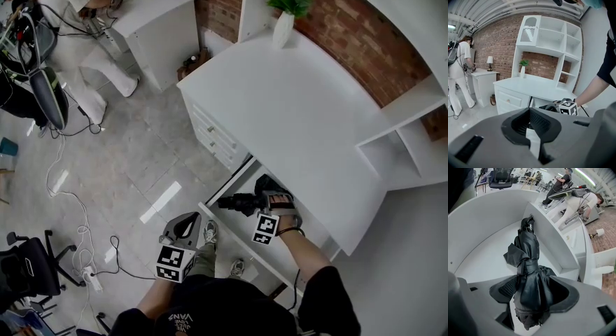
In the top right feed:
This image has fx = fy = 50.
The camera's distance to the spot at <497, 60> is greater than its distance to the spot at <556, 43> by 330 millimeters.
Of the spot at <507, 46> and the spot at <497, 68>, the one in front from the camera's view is the spot at <507, 46>.
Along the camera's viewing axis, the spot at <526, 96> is 404 millimeters out.
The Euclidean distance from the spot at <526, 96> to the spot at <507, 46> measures 1245 millimeters.
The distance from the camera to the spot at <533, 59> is 929 millimeters.
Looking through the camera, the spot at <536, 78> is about 946 millimeters away.
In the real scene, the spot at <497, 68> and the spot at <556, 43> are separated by 1468 millimeters, point to point.
